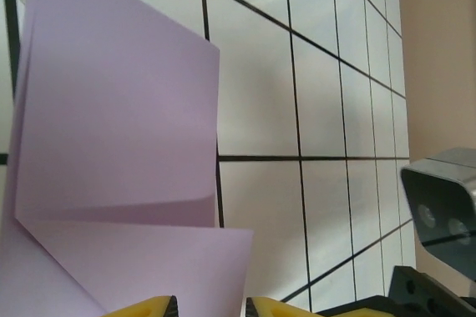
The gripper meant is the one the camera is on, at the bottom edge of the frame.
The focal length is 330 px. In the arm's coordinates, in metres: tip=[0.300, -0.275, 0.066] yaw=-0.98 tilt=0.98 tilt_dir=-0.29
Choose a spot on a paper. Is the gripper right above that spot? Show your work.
Paper: pixel (107, 227)
Where the gripper would land: (103, 286)
Error right in the image ≈ 0.000 m
Error up in the image ≈ 0.024 m
Image right, in the arm's axes = (cos(yaw), sin(yaw)) = (cos(-0.98), sin(-0.98)) = (0.557, -0.830)
Image up, in the arm's axes = (-sin(yaw), cos(yaw)) = (0.830, 0.557)
Move = error right × image right + error up × image up = 0.000 × (0.557, -0.830) + 0.024 × (0.830, 0.557) = (0.020, 0.013) m
New position = tip + move = (0.300, -0.275) + (0.020, 0.013) = (0.320, -0.262) m
Distance to move = √(0.020² + 0.013²) = 0.024 m
Lined up (within 0.02 m)? 0.024 ≥ 0.02, so no
